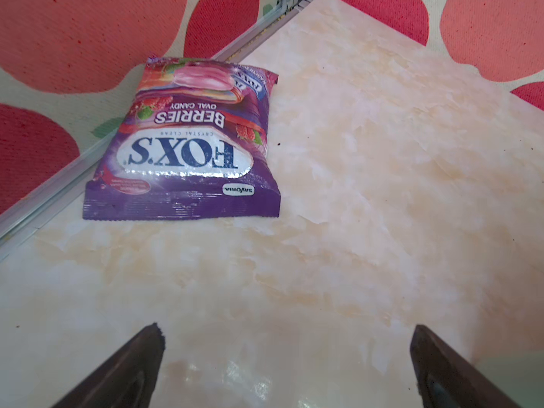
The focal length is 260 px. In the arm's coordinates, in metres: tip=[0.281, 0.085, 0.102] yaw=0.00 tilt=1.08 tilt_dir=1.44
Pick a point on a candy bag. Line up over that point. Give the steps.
Candy bag: pixel (185, 145)
Going straight down, the gripper lands at: (255, 352)
Offset right in the picture ≈ -0.062 m
Offset up in the picture ≈ 0.118 m
Picture right, in the arm's axes = (cos(yaw), sin(yaw)) = (cos(0.00), sin(0.00)) = (1.000, 0.000)
Picture up, in the arm's axes = (-sin(yaw), cos(yaw)) = (0.000, 1.000)
Move = offset right × picture right + offset up × picture up = -0.062 × (1.000, 0.000) + 0.118 × (0.000, 1.000) = (-0.062, 0.118) m
Goal = tip + move = (0.281, 0.085) + (-0.062, 0.118) = (0.219, 0.203) m
Distance to move = √((-0.062)² + 0.118²) = 0.133 m
Lined up before the move (within 0.02 m)? 0.133 ≥ 0.02, so no
